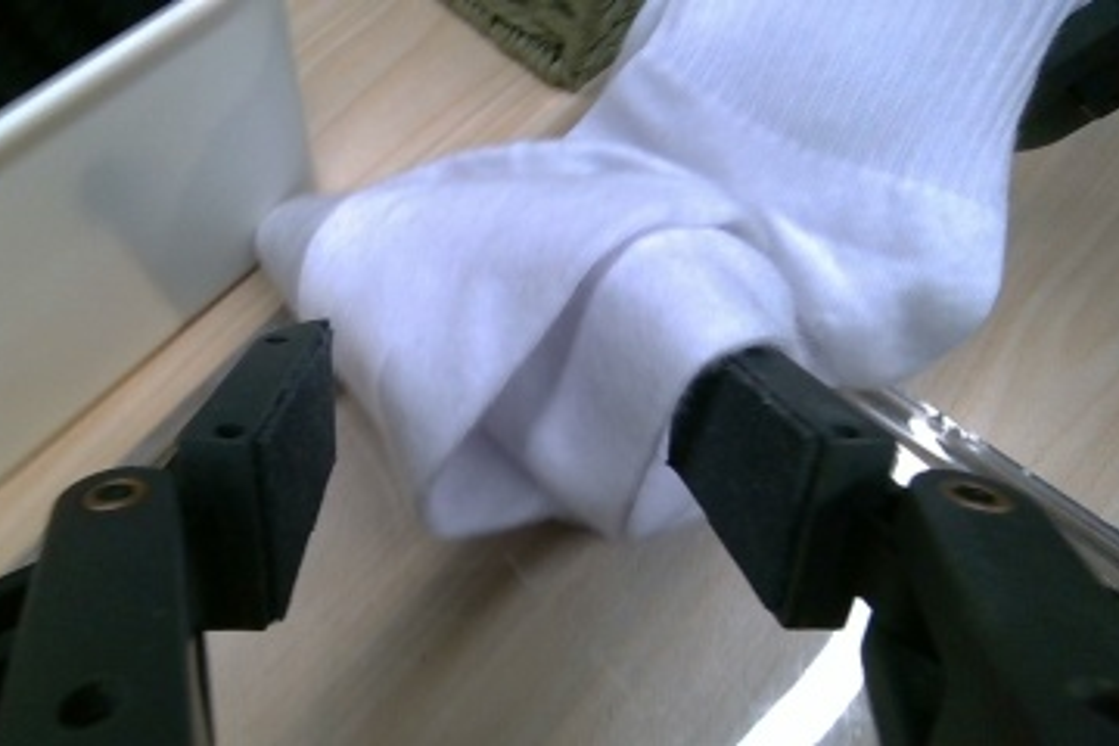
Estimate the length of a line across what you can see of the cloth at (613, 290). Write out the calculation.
Physical size: about 11.9 cm
Edge pixels: (378, 421), (1042, 55)
Apparent size = sqrt((1042 - 378)^2 + (421 - 55)^2) = 758 px
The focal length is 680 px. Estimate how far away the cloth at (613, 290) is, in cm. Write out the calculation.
Depth = focal length * physical size / apparent size = 680 * 11.9 / 758 = 10.7 cm
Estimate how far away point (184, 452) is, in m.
0.070
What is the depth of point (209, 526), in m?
0.072
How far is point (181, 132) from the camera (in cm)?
11.7
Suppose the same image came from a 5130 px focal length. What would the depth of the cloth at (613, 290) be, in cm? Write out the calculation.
Depth = focal length * physical size / apparent size = 5130 * 11.9 / 758 = 80.5 cm
